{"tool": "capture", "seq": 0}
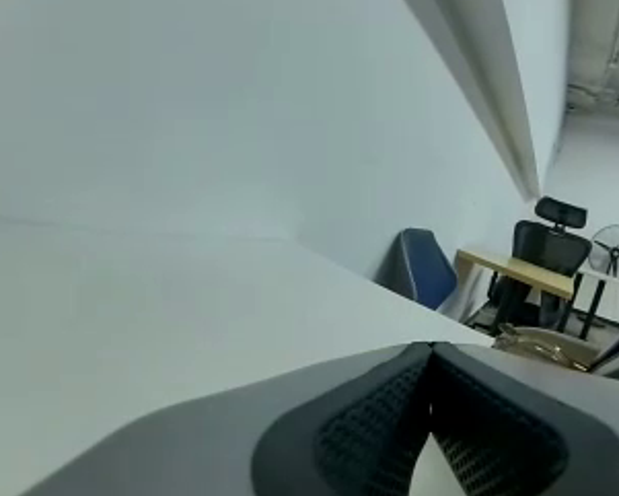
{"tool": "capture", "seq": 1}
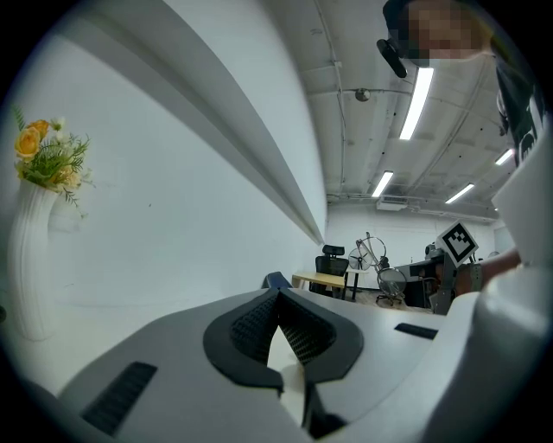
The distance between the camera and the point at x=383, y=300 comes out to 2.6 m.
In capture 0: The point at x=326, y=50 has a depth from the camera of 0.5 m.
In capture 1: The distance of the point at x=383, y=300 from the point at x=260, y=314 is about 4.3 m.
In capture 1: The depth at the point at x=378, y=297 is 2.8 m.
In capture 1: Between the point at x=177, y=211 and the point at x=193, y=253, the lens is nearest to the point at x=177, y=211.
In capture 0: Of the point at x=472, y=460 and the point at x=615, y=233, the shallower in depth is the point at x=472, y=460.
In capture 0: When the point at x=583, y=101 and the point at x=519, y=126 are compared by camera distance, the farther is the point at x=583, y=101.
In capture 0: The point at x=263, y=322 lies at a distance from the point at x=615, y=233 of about 4.8 m.
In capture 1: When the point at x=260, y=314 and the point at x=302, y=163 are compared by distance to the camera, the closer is the point at x=260, y=314.
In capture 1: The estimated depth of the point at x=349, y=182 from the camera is 3.6 m.
